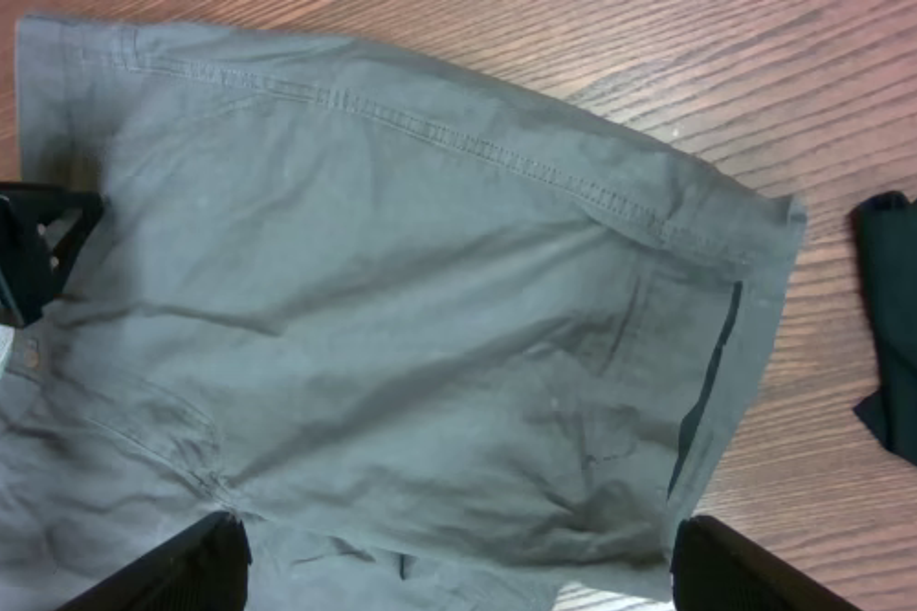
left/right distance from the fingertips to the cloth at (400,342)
Looks like 39 millimeters to the left.
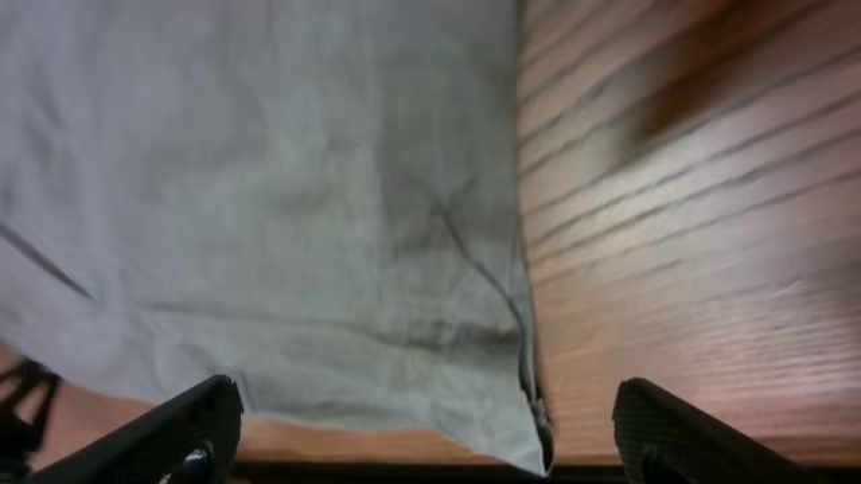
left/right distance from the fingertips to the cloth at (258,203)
Looks like 65 millimeters to the left.
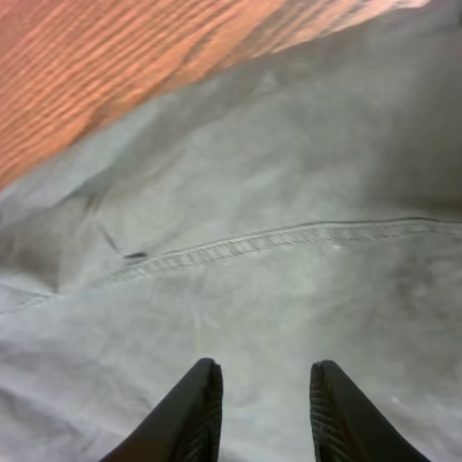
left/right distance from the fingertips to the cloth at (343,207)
Looks like 33 millimeters to the right.
